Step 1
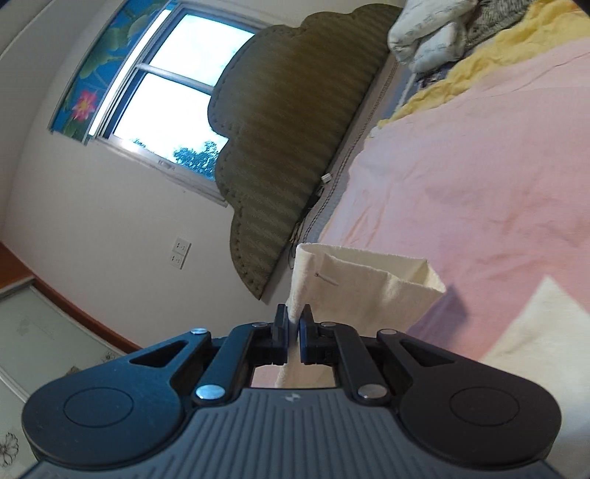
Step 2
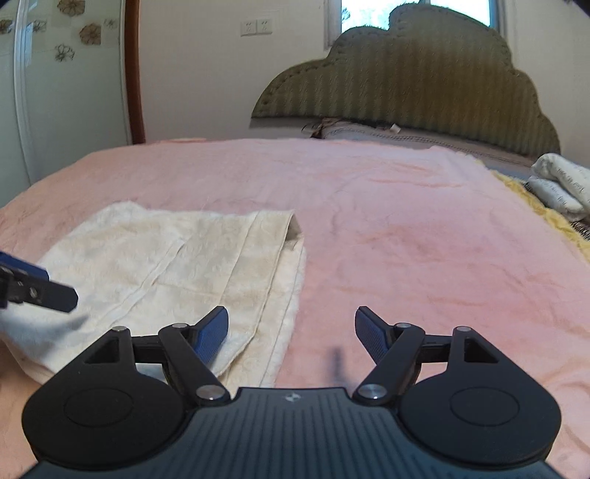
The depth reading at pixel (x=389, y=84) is one hundred seventeen centimetres.
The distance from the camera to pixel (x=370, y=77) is one hundred sixteen centimetres.
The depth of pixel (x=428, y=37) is ninety-nine centimetres.
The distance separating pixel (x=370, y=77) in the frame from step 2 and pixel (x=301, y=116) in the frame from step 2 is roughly forty-three centimetres.
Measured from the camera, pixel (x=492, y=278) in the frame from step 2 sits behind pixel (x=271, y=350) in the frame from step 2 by seven centimetres.
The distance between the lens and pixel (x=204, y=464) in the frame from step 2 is four centimetres.
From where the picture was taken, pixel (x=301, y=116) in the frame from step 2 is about one hundred thirty-three centimetres away.
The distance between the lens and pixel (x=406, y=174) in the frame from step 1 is forty-two centimetres.
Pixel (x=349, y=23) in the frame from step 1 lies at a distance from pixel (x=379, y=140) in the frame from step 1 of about one hundred twenty-five centimetres.
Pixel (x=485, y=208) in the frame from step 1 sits twenty-two centimetres from the camera.
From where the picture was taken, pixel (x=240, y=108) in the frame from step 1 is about one hundred thirty-one centimetres away.
